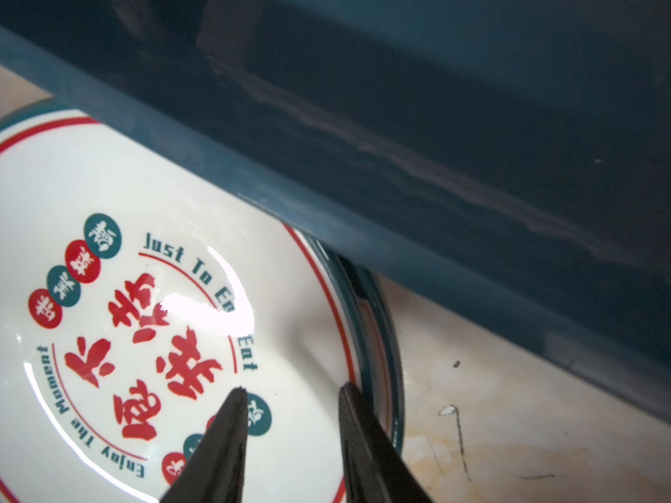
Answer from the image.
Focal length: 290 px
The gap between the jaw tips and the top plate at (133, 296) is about 7.6 centimeters.
